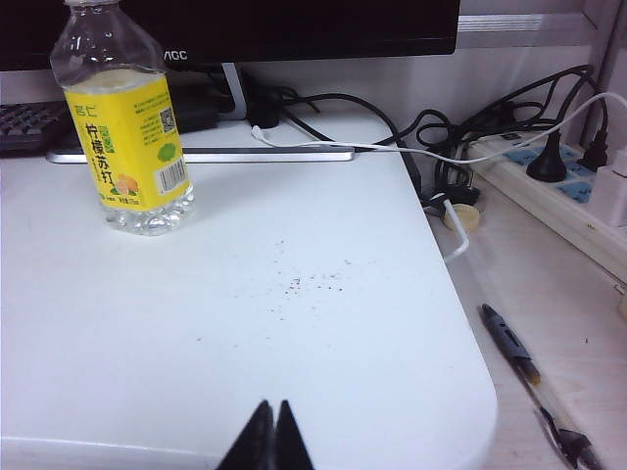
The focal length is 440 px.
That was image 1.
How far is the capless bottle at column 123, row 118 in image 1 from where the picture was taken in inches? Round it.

About 11in.

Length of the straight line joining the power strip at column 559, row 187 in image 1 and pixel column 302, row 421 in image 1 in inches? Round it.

About 14in.

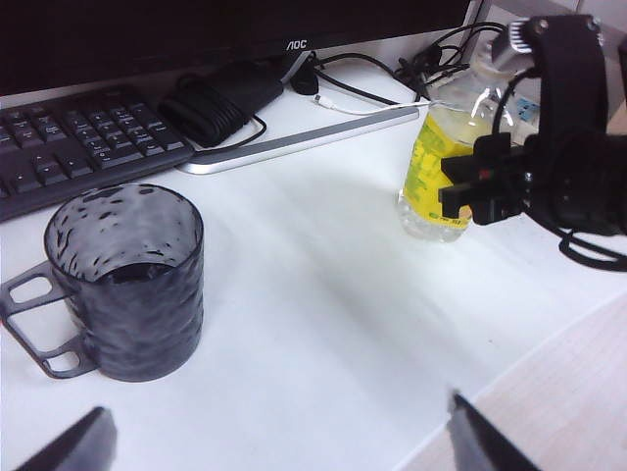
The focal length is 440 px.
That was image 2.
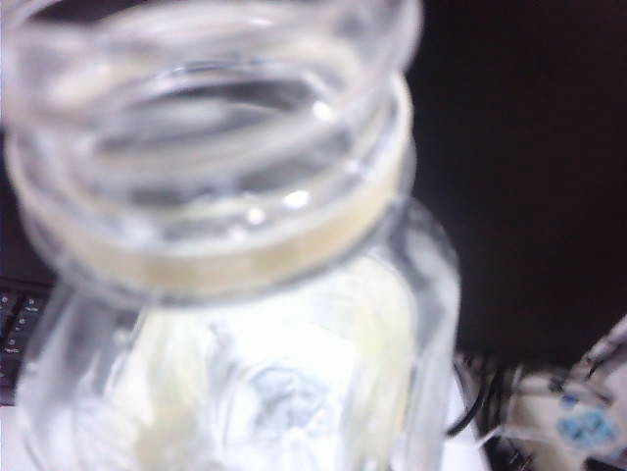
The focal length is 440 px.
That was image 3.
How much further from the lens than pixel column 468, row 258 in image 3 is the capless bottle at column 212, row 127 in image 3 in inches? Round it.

About 2in.

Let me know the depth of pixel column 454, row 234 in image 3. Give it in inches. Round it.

About 11in.

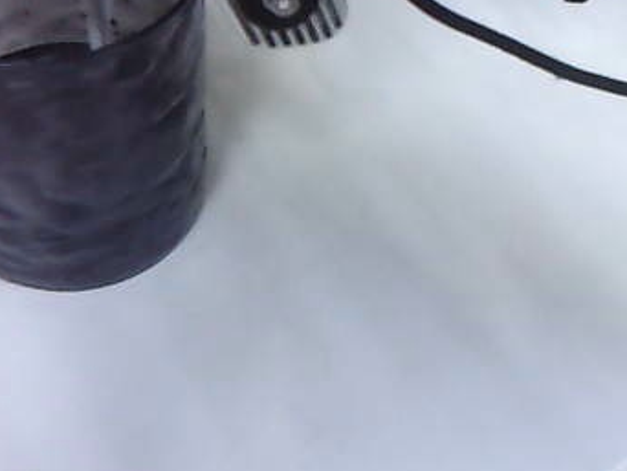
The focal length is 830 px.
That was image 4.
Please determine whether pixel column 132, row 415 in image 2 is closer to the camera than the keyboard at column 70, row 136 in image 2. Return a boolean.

True

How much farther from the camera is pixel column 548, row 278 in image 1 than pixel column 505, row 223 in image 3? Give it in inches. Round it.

4in.

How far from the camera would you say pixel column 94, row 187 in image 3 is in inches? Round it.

About 13in.

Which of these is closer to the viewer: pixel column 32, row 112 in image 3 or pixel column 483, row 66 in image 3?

Pixel column 483, row 66 in image 3.

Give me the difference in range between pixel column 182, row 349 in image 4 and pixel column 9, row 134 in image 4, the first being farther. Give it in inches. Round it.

About 2in.

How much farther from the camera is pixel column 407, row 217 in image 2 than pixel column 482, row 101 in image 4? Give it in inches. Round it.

4in.

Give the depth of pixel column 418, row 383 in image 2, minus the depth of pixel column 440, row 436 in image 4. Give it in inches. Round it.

3in.

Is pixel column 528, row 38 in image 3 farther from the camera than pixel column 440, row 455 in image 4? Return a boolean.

False

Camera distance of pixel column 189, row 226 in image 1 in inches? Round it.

About 13in.

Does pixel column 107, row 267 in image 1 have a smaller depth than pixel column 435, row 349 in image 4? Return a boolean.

False

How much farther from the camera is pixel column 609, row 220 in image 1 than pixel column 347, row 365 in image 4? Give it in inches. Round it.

5in.

